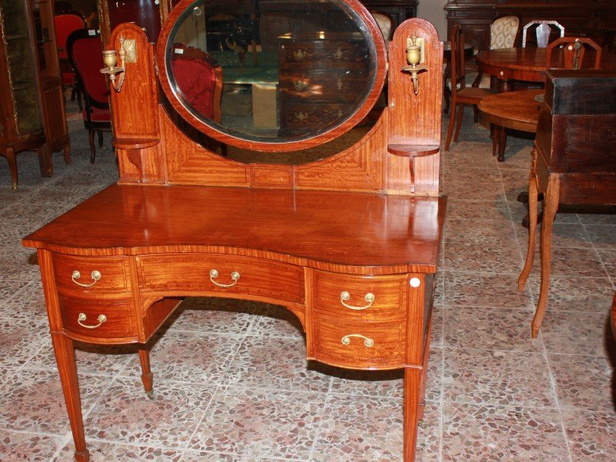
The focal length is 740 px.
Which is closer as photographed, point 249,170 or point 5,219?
point 249,170

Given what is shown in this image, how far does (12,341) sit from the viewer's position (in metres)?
3.30

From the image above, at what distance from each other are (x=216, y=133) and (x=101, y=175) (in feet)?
12.6

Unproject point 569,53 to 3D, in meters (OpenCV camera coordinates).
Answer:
(2.06, -1.40, 5.89)

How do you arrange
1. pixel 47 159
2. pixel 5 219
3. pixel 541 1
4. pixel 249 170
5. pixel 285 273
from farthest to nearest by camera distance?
pixel 541 1
pixel 47 159
pixel 5 219
pixel 249 170
pixel 285 273

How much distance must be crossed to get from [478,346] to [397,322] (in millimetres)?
1312

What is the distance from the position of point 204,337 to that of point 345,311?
57.9 inches

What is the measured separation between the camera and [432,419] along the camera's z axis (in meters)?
2.66

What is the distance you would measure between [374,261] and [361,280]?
62 millimetres

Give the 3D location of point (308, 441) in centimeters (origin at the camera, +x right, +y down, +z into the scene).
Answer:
(0, 74, 255)

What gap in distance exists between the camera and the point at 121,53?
96.2 inches

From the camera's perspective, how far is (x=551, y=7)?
9.23 m

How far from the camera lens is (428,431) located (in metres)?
2.59

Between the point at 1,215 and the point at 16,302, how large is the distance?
1.57m

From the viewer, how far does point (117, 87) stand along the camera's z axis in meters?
2.47

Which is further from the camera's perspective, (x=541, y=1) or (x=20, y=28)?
(x=541, y=1)

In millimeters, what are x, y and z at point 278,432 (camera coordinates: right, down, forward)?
(-106, 721, 2606)

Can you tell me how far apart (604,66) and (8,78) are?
457 cm

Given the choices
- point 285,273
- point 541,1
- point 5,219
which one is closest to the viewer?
point 285,273

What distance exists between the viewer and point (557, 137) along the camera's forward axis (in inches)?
114

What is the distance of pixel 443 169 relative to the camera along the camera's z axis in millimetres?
5987

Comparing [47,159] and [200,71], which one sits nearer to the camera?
[200,71]

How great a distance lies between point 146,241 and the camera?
6.86 feet
